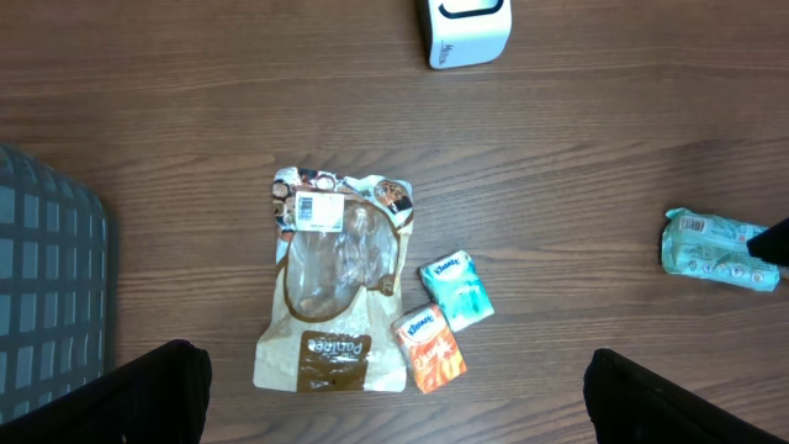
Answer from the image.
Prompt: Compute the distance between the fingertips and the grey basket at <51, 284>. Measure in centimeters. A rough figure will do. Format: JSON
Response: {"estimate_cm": 33}

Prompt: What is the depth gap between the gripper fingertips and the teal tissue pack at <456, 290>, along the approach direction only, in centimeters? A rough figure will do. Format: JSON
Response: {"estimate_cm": 27}

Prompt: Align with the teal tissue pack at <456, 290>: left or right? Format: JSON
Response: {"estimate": "right"}

